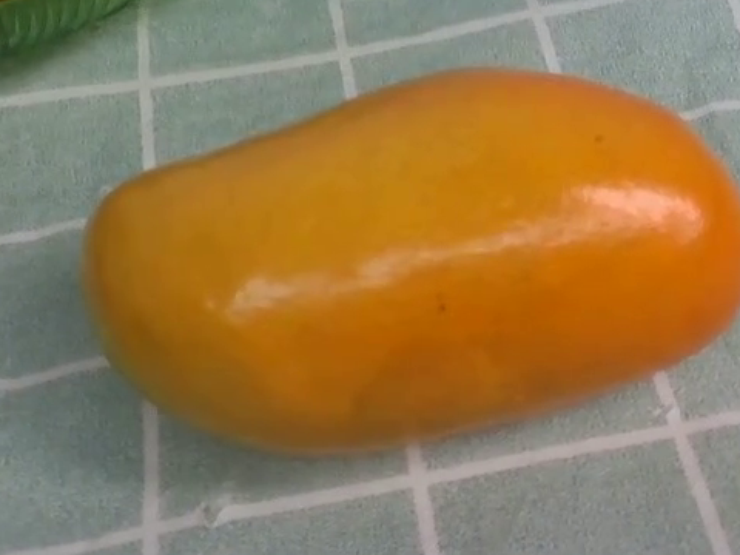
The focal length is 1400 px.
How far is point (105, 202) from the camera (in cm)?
25.0
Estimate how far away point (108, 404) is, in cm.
26.7
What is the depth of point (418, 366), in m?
0.23
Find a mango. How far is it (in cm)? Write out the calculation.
Pixel: (384, 279)
Edge pixels: (107, 357), (728, 171)
Size in the image = sqrt((728 - 107)^2 + (357 - 171)^2) = 648 px
Real size ≈ 11.2 cm
Distance from the camera = focal length * real size / size in the image = 1400 * 11.2 / 648 = 24.2 cm
